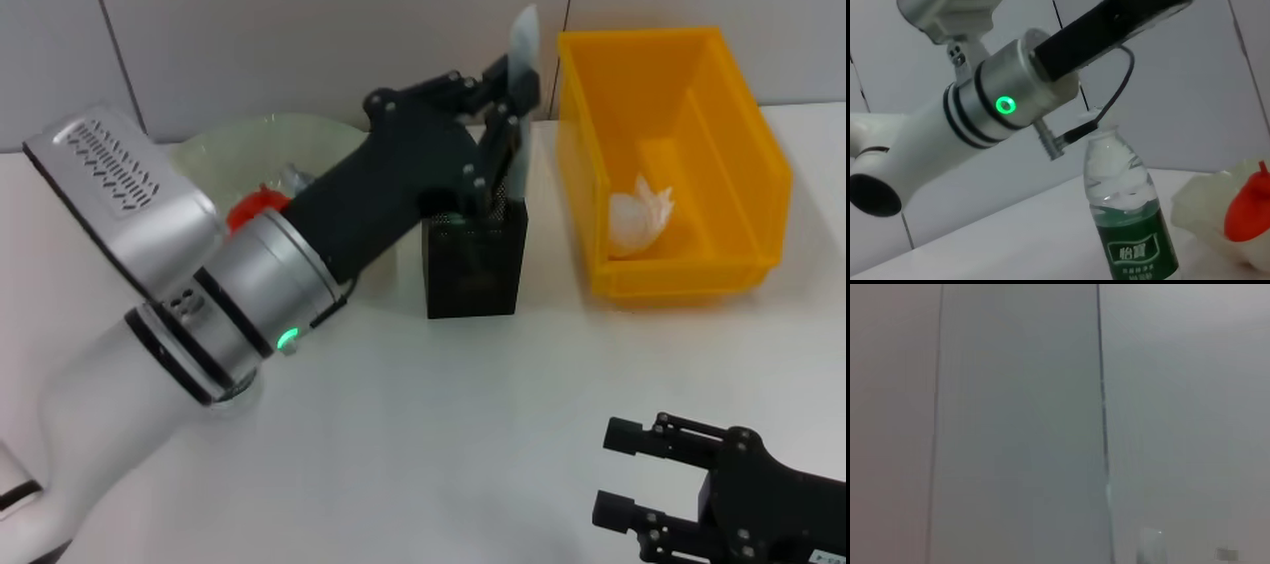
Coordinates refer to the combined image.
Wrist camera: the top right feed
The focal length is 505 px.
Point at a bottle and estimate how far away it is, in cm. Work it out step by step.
Position in the image: (1129, 218)
Endpoints: (1092, 216), (1157, 196)
Span in the image = √((1157 - 1092)² + (216 - 196)²) = 68 px
Physical span ≈ 5.8 cm
Distance from the camera = focal length × physical span / span in the image = 505 × 5.8 / 68 = 43.1 cm
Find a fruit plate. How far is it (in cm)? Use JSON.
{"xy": [1210, 200], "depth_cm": 54.3}
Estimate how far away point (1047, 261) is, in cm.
62.2
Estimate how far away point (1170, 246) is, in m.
0.440
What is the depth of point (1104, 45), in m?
0.342
